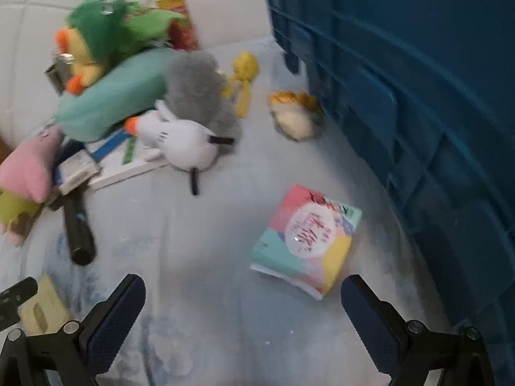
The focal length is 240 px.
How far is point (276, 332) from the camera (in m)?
0.194
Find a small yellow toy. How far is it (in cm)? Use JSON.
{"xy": [242, 77], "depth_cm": 38.9}
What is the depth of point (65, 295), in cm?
24.6
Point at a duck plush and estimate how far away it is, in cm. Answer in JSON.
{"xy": [101, 33], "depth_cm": 20.1}
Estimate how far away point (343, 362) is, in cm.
16.7
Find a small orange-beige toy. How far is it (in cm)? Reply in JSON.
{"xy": [294, 113], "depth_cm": 29.2}
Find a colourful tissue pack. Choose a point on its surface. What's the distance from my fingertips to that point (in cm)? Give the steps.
Where the fingertips would meet: pixel (246, 272), depth ≈ 12.9 cm
Colourful tissue pack: pixel (306, 238), depth ≈ 19.0 cm
Ahead = object depth - fingertip depth = 19.0 - 12.9 = 6.1 cm
Right of the fingertips ≈ 5.0 cm
Down from the fingertips ≈ -1.0 cm
Straight-line distance = √(ahead² + right² + down²) = √(6.1² + 5.0² + (-1.0)²) = 8.0 cm
